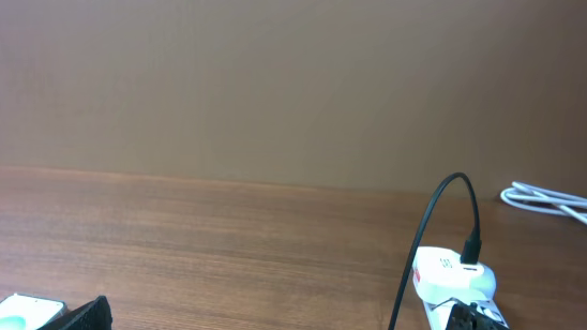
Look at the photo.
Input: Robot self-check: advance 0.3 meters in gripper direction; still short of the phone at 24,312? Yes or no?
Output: No
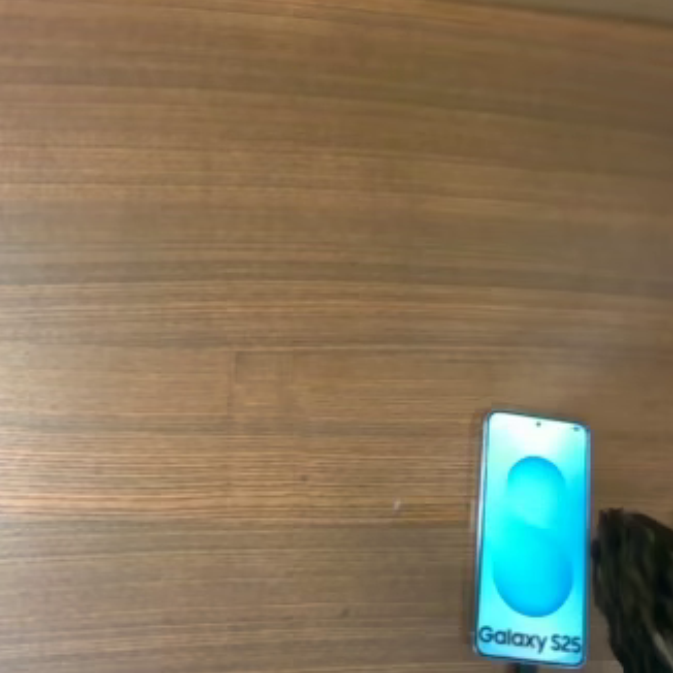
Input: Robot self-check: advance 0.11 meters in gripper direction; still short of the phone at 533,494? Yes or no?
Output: Yes
